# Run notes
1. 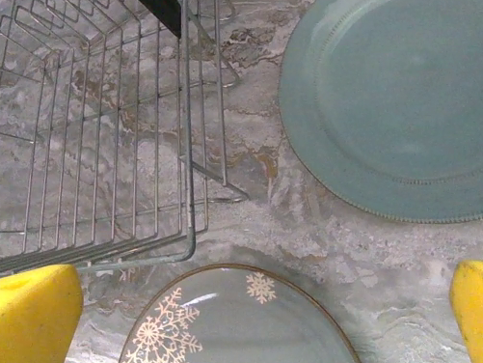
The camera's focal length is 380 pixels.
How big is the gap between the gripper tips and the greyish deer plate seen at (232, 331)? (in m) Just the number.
0.229
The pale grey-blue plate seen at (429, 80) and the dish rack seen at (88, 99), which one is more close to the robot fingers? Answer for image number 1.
pale grey-blue plate
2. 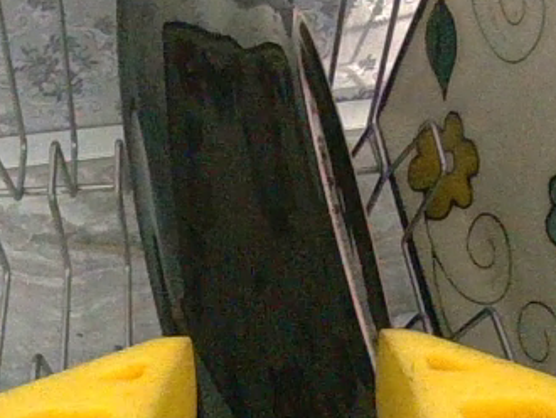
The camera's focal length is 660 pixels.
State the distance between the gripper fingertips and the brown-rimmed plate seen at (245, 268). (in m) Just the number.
0.025
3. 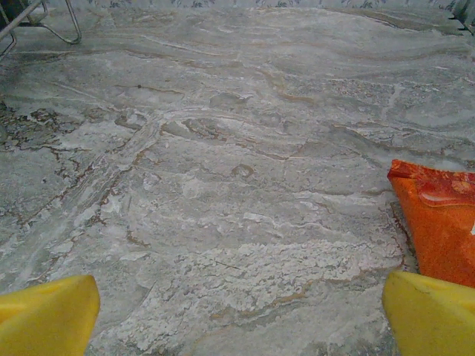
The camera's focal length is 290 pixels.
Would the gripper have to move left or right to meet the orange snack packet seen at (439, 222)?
right
